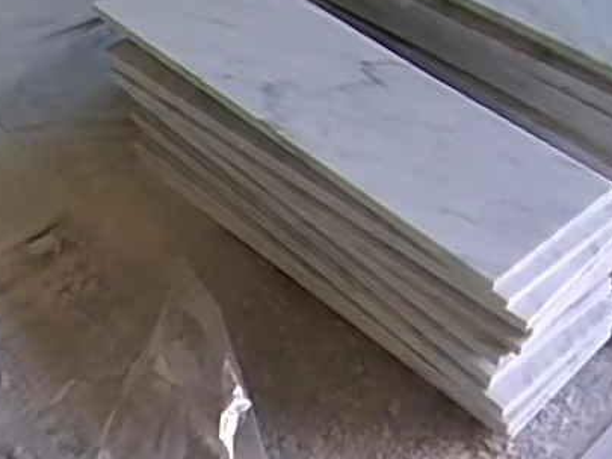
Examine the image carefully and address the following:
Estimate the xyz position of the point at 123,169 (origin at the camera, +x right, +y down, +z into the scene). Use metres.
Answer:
(-0.185, -0.060, 0.868)

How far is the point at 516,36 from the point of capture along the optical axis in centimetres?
73.0

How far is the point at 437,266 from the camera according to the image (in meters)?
0.588

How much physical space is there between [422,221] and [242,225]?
23.5cm

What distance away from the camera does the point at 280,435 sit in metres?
0.643

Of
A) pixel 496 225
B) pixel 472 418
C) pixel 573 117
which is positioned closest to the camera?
pixel 496 225

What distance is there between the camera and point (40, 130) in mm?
917

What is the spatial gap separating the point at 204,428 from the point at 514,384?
0.239 meters

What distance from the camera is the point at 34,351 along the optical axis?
69.9 centimetres

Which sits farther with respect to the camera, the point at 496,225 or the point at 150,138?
the point at 150,138

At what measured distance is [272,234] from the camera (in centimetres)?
73.2

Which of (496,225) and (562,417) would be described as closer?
(496,225)

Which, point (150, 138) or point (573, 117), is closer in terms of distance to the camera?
point (573, 117)

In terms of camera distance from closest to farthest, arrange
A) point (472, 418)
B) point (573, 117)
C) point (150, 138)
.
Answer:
point (472, 418), point (573, 117), point (150, 138)

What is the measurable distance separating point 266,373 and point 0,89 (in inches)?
17.16

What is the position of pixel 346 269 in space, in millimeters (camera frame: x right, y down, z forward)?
(33, 32, 670)

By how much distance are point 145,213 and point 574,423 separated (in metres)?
0.442

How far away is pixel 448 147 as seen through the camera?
2.094 feet

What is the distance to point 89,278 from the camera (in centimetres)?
75.8

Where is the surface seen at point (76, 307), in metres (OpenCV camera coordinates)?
(-0.197, 0.067, 0.734)

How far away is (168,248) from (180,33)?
19.4 cm

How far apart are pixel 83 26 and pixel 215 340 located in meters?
0.442

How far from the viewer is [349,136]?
63.9 cm
